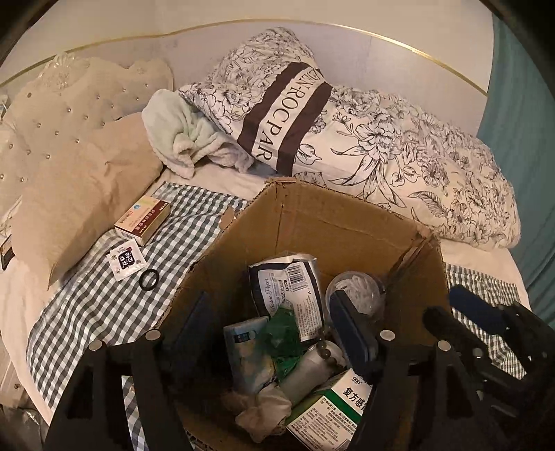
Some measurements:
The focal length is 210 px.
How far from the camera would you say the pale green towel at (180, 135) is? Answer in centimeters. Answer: 47.3 centimeters.
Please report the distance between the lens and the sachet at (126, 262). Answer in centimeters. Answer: 30.6 centimeters.
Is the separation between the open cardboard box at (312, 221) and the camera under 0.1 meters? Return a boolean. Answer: False
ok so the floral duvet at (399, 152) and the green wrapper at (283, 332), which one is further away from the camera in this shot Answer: The floral duvet.
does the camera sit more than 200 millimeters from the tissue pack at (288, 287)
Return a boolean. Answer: True
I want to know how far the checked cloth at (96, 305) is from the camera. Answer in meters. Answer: 0.245 meters.
